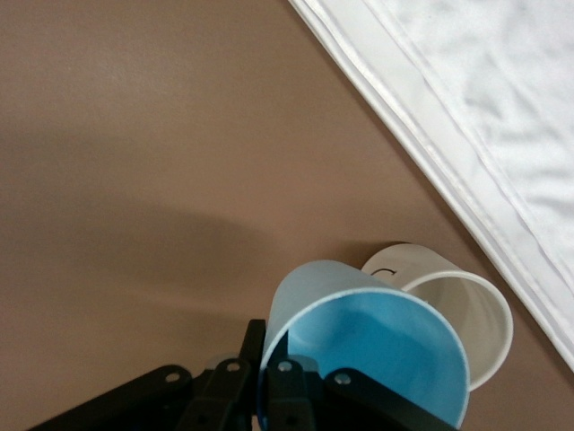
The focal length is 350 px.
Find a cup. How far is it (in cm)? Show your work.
Position in the image: (477, 310)
Edge pixels: (398, 245), (504, 361)
Apparent span = sqrt((504 - 398)**2 + (361 - 245)**2) = 157 px
Real span ~ 11.0 cm
Depth = focal length * real span / apparent span = 350 * 11.0 / 157 = 24.5 cm
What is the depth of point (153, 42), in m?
0.268
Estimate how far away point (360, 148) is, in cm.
28.7
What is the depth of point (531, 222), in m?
0.297
